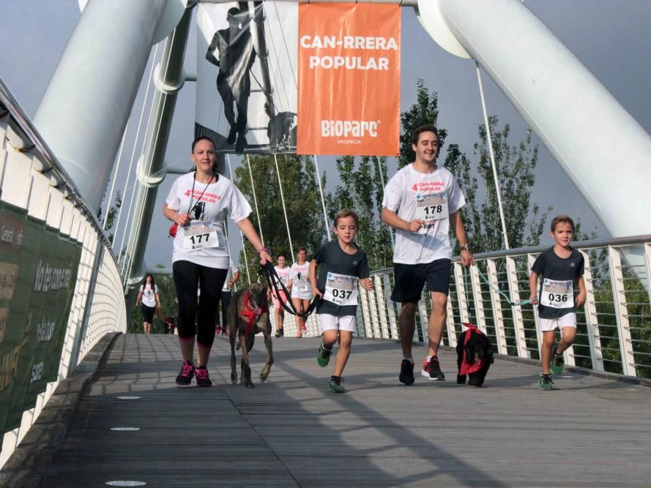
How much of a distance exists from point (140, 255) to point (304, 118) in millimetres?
26246

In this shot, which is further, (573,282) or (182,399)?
(573,282)

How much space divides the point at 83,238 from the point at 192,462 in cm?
261

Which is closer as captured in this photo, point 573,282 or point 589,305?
point 573,282

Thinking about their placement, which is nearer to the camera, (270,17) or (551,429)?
(551,429)

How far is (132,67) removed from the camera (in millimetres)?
15711

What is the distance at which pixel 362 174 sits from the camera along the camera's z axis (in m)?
29.4

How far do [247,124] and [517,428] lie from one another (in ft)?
44.9

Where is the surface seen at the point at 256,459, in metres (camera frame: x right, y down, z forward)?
(-0.28, 0.87, 4.58)

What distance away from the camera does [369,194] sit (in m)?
29.2

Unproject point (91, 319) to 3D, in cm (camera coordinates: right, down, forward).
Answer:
(-207, 67, 1010)

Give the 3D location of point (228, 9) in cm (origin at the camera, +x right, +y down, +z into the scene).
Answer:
(-162, -390, 1895)

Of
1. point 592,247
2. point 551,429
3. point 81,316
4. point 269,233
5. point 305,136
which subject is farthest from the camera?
point 269,233

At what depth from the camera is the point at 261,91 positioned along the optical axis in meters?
19.1

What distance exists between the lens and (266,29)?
19181 mm

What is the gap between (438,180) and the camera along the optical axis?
8.49 m

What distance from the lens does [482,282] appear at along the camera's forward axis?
1455cm

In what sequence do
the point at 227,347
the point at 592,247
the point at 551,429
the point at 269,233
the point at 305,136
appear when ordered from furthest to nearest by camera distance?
the point at 269,233
the point at 305,136
the point at 227,347
the point at 592,247
the point at 551,429

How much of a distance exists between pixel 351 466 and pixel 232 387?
11.1 feet

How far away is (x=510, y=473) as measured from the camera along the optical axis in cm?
437

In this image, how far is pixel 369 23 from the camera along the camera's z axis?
61.7ft

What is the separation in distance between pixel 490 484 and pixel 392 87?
15.1 meters

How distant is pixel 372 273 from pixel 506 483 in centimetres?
1498
